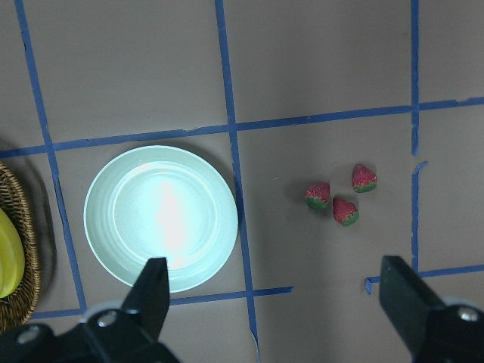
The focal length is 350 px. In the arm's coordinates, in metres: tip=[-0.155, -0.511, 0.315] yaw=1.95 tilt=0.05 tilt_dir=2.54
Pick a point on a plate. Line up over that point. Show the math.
Plate: at (159, 202)
Spot straight below the gripper: (251, 168)
Offset right in the image ≈ -0.123 m
Offset up in the image ≈ -0.042 m
Image right, in the arm's axes = (cos(yaw), sin(yaw)) = (cos(1.95), sin(1.95)) = (-0.370, 0.929)
Image up, in the arm's axes = (-sin(yaw), cos(yaw)) = (-0.929, -0.370)
Move = offset right × image right + offset up × image up = -0.123 × (-0.370, 0.929) + (-0.042) × (-0.929, -0.370) = (0.085, -0.099) m
Target = tip + move = (-0.155, -0.511) + (0.085, -0.099) = (-0.070, -0.610) m
Length of the move = √(0.085² + (-0.099)²) = 0.130 m
Lined up to begin with (within 0.02 m)? 0.130 ≥ 0.02, so no
